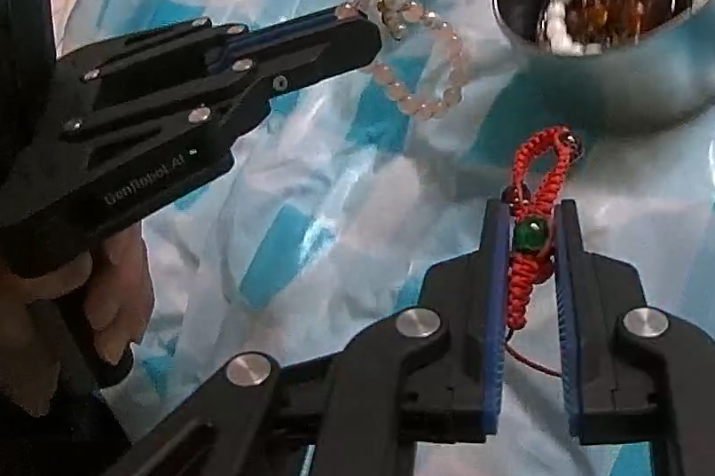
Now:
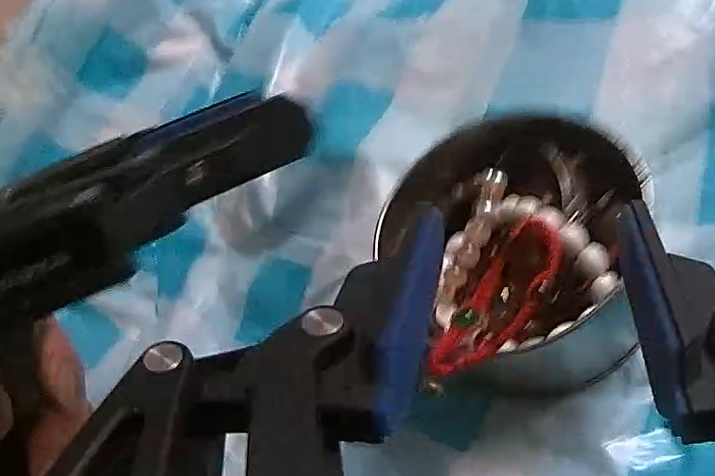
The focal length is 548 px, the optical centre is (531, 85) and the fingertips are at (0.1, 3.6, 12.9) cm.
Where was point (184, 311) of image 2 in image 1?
[296, 124]
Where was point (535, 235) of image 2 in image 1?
out of view
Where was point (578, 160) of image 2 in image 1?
out of view
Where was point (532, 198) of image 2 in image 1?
out of view
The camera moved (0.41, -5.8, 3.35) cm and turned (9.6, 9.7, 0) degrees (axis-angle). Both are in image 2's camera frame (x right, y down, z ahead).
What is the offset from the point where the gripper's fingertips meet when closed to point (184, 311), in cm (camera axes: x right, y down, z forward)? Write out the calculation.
In image 1: (296, 124)
Lens distortion: too large to triangulate
Estimated depth ≈ 25.9 cm
Right of the camera ≈ -20.8 cm
Down from the camera ≈ 13.5 cm
Offset = (right, down, depth) - fingertips = (-20.8, 13.5, 25.9) - (0.1, 3.6, 12.9) = (-20.9, 9.9, 13.0) cm
Would closing now pinch that exact spot? no
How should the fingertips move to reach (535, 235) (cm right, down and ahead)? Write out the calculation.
In image 1: out of view, so can't triangulate
Estimated depth ≈ 17.1 cm
Right of the camera = (x - centre x) * depth / focal length = (535 - 531) * 17.1 / 548 = 0.1 cm
Down from the camera = (y - centre y) * depth / focal length = (235 - 85) * 17.1 / 548 = 4.7 cm
Offset = (right, down, depth) - fingertips = (0.1, 4.7, 17.1) - (0.1, 3.6, 12.9) = (0.0, 1.1, 4.2) cm
Would closing now pinch that exact spot? no
